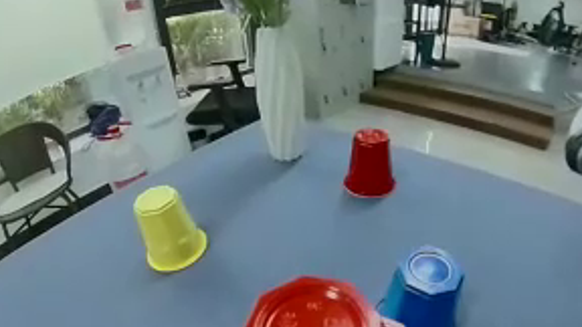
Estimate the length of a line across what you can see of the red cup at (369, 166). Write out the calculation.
True size ≈ 9.1 cm
Edges: (369, 130), (369, 196)
Size in the image = 196 - 130 = 66 px
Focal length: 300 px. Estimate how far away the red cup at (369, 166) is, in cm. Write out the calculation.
Depth = focal length × true size / size in the image = 300 × 9.1 / 66 = 41.4 cm
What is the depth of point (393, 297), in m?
0.228
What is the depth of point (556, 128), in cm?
248.9
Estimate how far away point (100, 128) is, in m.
1.714
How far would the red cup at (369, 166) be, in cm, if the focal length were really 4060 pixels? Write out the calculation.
Depth = focal length × true size / size in the image = 4060 × 9.1 / 66 = 559.8 cm
